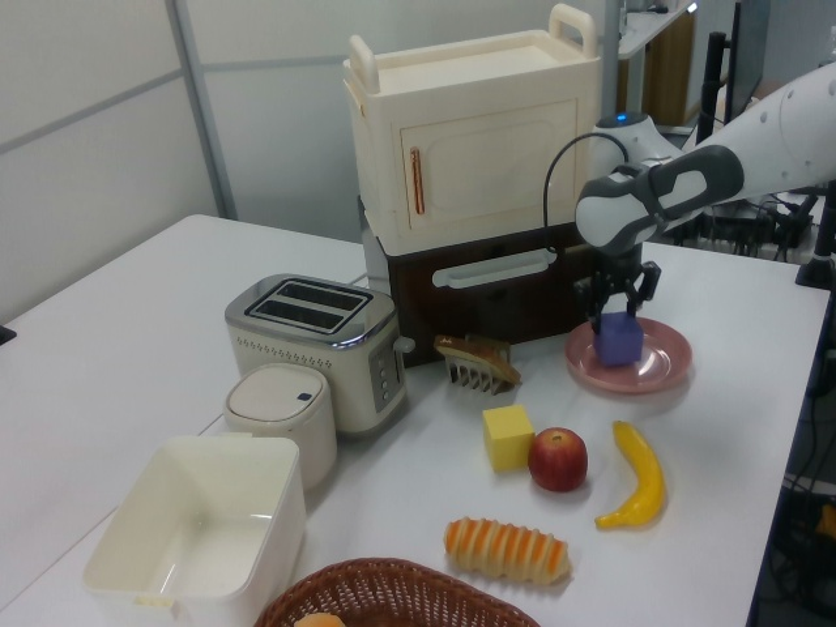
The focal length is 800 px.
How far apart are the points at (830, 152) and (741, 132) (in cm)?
9.6
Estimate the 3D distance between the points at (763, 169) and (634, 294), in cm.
42.9
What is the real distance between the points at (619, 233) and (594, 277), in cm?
23.0
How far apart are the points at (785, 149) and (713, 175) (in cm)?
7.5
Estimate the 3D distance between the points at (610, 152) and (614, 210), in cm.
13.1
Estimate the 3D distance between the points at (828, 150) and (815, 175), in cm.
4.3
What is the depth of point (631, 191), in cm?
94.0
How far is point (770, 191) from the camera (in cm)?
84.1
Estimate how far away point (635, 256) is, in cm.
116.7
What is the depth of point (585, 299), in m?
1.221
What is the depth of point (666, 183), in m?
0.895
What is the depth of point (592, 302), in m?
1.253
